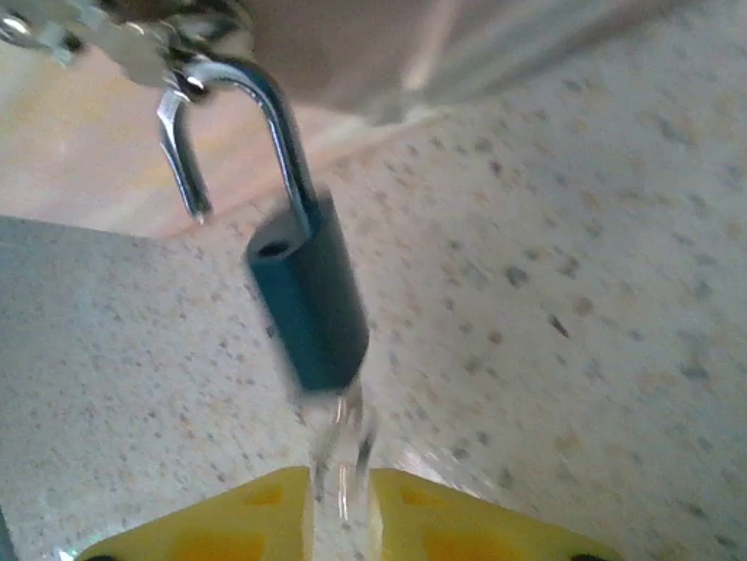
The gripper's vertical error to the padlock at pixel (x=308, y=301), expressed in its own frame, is 0.04 metres up.
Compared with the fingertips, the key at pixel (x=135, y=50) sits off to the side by 0.03 metres to the left.
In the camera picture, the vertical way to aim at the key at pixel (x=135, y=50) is up.
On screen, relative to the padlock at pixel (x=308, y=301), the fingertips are lower.
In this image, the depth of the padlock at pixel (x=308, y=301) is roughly 0.08 metres.
